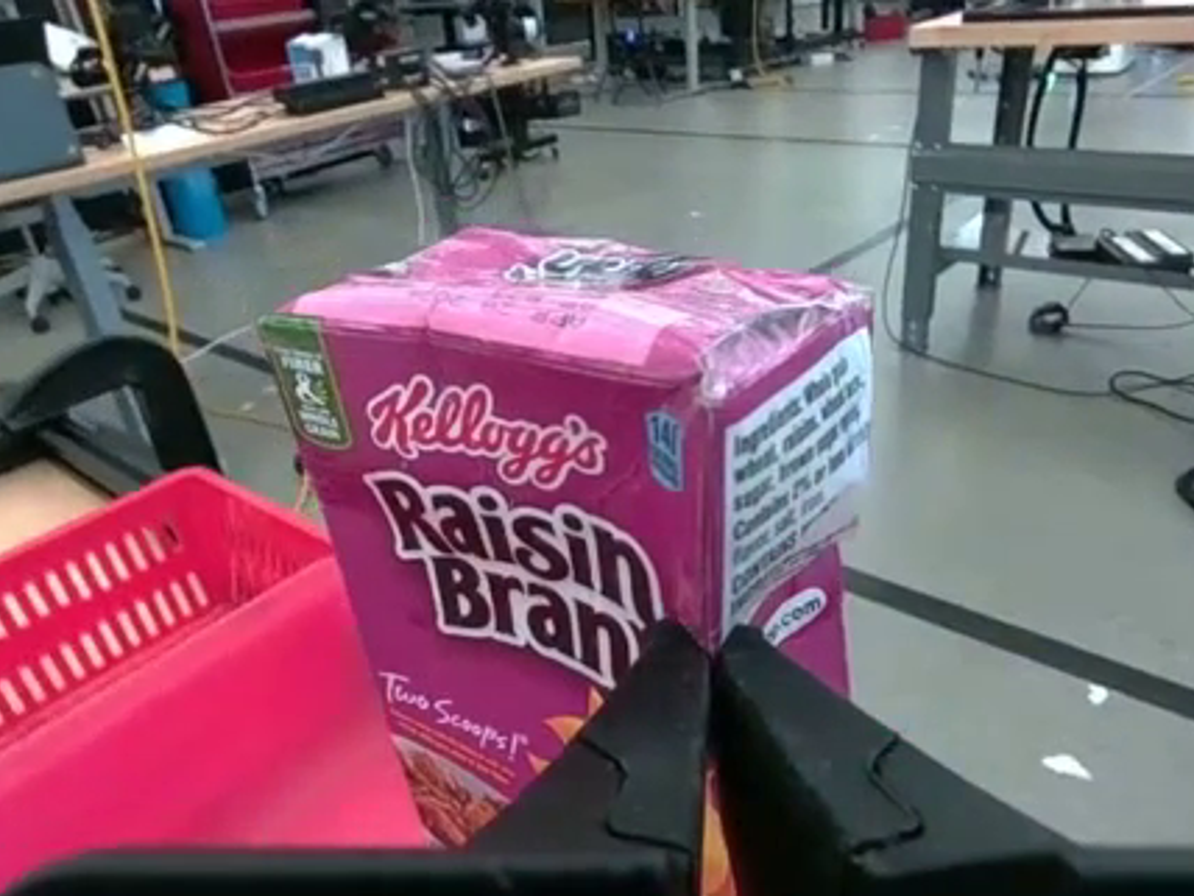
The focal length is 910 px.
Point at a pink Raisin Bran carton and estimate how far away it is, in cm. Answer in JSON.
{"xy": [581, 403], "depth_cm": 10.3}
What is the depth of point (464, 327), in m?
0.11
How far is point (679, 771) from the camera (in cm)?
6.9
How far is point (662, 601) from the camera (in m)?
0.11
